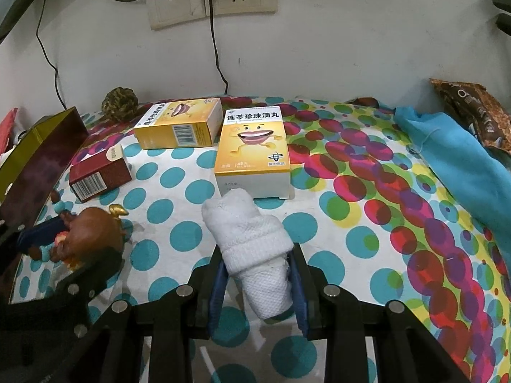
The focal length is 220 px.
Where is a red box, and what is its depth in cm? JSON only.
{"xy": [104, 171], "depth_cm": 16.2}
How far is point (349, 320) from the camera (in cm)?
6.0
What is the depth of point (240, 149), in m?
0.155
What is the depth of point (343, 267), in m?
0.122
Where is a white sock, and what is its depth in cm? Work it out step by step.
Location: (253, 243)
Edge pixels: (225, 265), (288, 235)
Size in the image = sqrt((288 - 225)**2 + (265 - 235)**2) = 70 px
Actual size ~ 3.2 cm
Distance from the camera = focal length * actual size / size in the image = 220 * 3.2 / 70 = 10.1 cm
